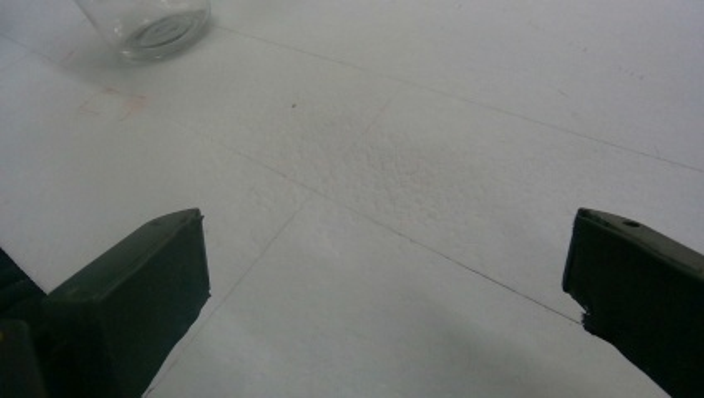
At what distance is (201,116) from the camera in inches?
8.87

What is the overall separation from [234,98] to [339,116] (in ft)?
0.241

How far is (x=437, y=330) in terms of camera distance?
138 millimetres

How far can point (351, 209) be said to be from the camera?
0.173m

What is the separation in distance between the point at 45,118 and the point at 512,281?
305 mm

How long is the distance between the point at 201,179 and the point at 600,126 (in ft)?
0.689

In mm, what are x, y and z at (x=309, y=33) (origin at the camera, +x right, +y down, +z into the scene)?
(-30, -120, 262)

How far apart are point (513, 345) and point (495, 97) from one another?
0.134 meters

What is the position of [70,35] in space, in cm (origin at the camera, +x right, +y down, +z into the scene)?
(-24.3, -14.1, 31.0)

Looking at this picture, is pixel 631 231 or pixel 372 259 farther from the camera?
pixel 372 259

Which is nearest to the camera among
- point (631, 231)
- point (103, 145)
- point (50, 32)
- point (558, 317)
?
point (631, 231)

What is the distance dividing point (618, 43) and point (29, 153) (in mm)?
370

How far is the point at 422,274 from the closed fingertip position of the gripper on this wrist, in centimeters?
5.0

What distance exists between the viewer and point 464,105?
0.664 ft

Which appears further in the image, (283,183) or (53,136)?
(53,136)

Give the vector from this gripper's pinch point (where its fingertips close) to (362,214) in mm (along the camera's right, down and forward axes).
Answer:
(-3, 1, 58)

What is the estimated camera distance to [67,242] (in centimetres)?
18.4

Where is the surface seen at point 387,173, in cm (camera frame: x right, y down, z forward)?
(1.8, -1.3, 18.2)

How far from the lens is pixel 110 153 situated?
218 mm

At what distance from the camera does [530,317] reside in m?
0.136

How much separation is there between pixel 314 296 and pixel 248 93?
0.476 feet

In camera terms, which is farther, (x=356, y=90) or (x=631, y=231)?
(x=356, y=90)

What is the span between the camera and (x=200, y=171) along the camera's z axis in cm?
20.0

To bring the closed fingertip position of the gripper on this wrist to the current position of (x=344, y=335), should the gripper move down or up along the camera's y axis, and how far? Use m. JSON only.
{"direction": "down", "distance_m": 0.047}

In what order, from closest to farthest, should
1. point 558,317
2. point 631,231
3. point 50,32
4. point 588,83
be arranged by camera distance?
point 631,231 < point 558,317 < point 588,83 < point 50,32

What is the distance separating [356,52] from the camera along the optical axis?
0.243 m

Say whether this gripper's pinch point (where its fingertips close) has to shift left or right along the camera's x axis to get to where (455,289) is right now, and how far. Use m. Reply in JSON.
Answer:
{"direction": "right", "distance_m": 0.033}
